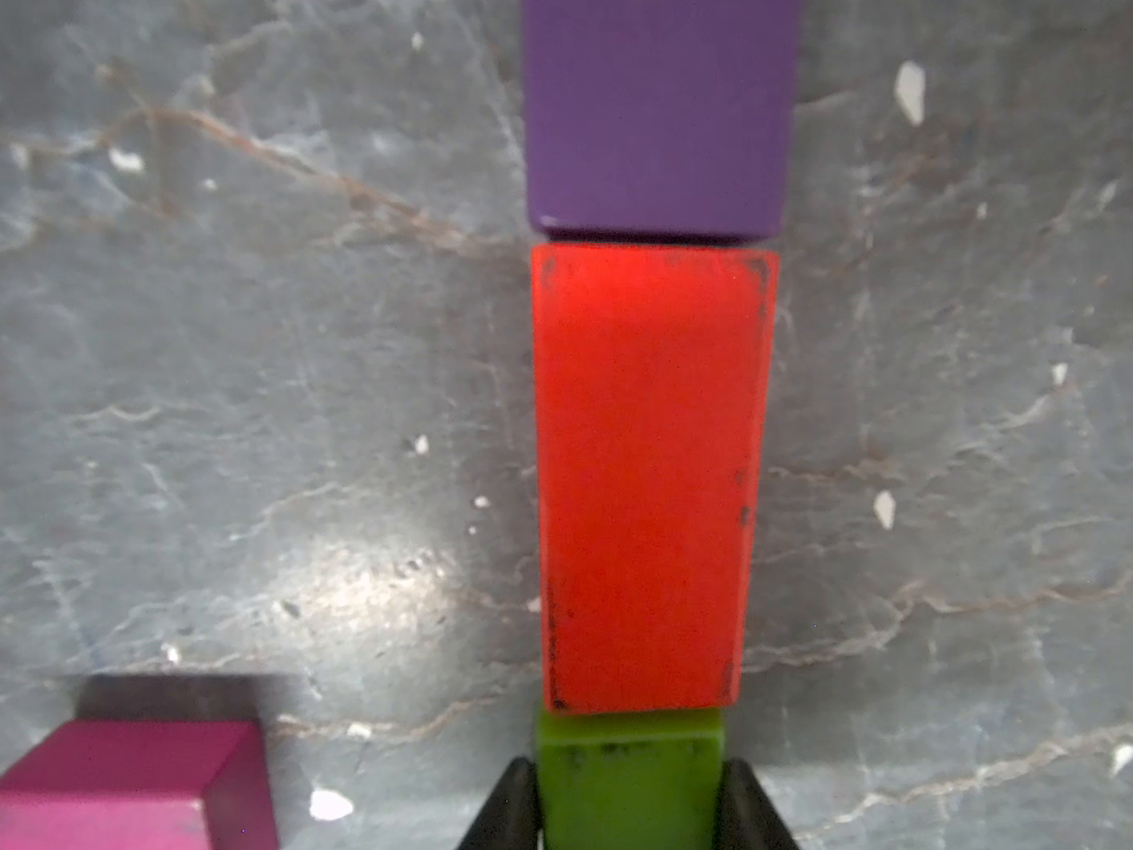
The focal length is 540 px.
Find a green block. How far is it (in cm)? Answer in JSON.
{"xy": [629, 772], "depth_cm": 8.2}
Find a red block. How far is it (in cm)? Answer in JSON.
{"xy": [656, 321], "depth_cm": 6.4}
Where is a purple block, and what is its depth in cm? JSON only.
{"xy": [661, 78], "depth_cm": 5.7}
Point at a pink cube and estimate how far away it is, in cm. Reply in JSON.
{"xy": [127, 816], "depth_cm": 7.9}
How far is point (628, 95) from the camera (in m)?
0.057
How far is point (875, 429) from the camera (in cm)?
8.6
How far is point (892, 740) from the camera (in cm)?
10.5
